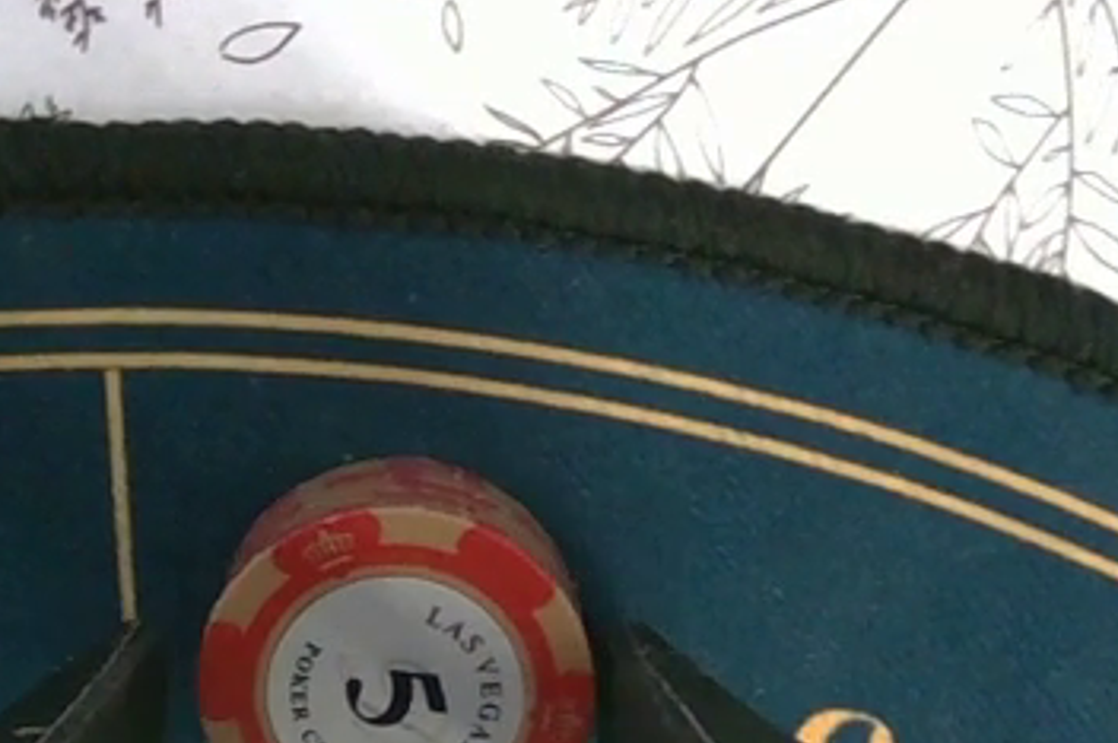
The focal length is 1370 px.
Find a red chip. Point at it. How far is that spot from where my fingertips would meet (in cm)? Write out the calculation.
Where the fingertips would meet: pixel (389, 634), depth ≈ 14.9 cm
Red chip: pixel (398, 646), depth ≈ 13.5 cm
Forward = object depth - fingertip depth = 13.5 - 14.9 = -1.4 cm
Right of the fingertips ≈ 0.1 cm
Down from the fingertips ≈ -0.1 cm
Distance = sqrt(forward^2 + right^2 + down^2) = sqrt((-1.4)^2 + 0.1^2 + (-0.1)^2) = 1.4 cm
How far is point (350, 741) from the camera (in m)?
0.138
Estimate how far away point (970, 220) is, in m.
0.144
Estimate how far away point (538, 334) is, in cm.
14.4
